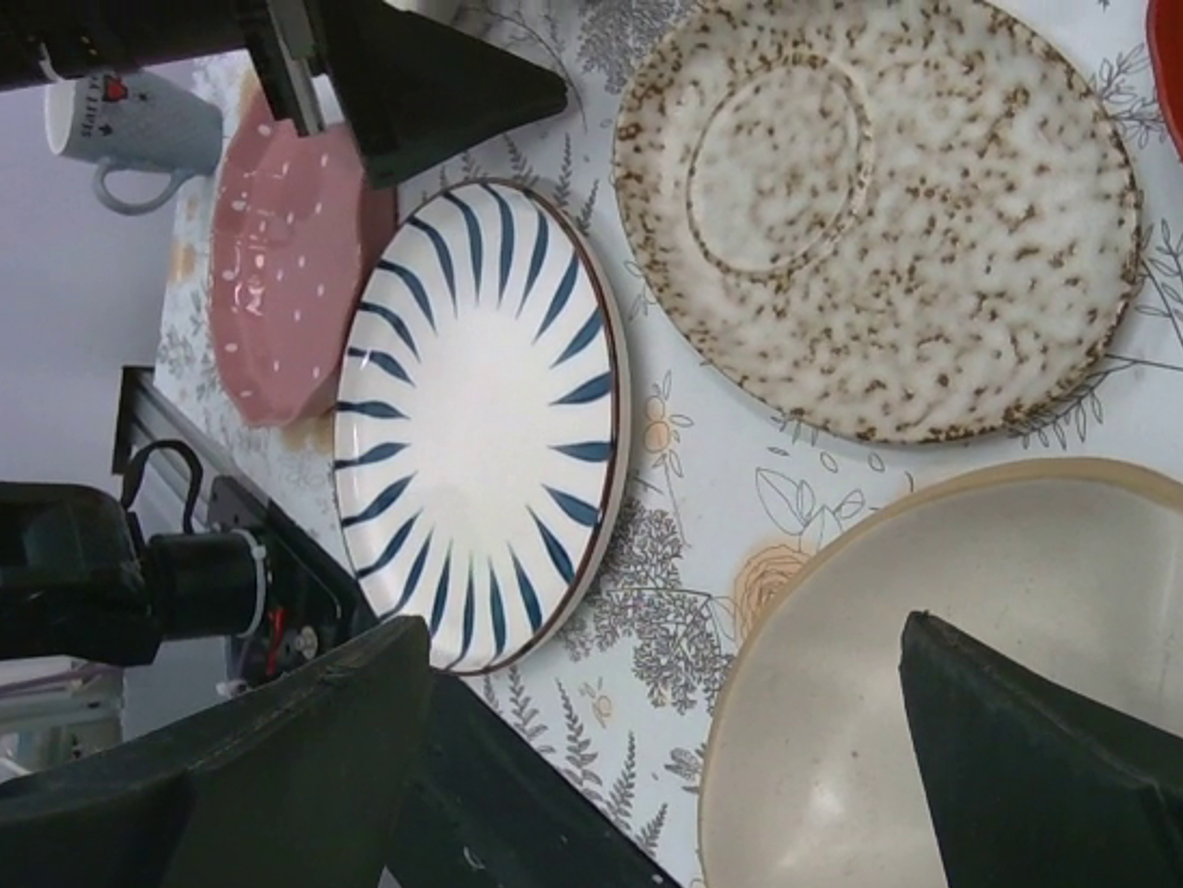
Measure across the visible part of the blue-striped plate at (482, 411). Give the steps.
Physical size ≈ 19.6 cm
Opposite edges: (482, 182), (482, 670)
Size in pixels = 670 - 182 = 488 px
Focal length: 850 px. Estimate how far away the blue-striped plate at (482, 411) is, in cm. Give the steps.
Distance from the camera = focal length × physical size / size in pixels = 850 × 19.6 / 488 = 34.1 cm
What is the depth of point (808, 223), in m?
0.248
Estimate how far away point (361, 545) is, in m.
0.410
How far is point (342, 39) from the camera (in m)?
0.300
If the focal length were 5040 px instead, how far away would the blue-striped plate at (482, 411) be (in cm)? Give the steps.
Distance from the camera = focal length × physical size / size in pixels = 5040 × 19.6 / 488 = 202.4 cm
